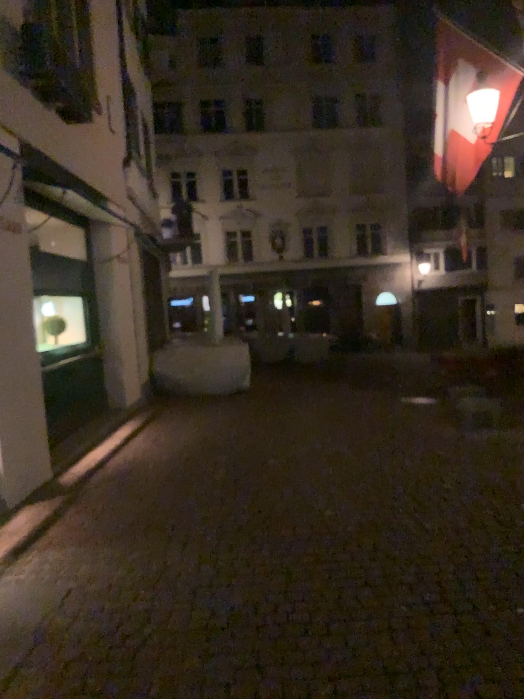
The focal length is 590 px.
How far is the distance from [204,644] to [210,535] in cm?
128

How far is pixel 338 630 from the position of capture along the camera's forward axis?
2715mm

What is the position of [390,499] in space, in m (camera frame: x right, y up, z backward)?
(0.98, -1.20, -4.48)

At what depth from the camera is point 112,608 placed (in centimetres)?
299

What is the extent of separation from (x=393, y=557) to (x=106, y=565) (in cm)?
169

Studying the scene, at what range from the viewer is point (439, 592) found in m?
3.01

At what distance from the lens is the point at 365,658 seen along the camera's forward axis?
8.21ft

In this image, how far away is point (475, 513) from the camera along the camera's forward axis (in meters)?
4.14

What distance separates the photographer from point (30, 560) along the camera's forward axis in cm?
359

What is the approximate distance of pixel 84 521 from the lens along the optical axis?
4.20 m

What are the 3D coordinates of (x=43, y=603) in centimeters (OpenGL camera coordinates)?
(-112, -135, -306)

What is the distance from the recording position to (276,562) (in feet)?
11.4

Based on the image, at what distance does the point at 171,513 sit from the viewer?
4.37 meters

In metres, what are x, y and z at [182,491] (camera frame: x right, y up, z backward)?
(-0.64, -1.23, -4.87)
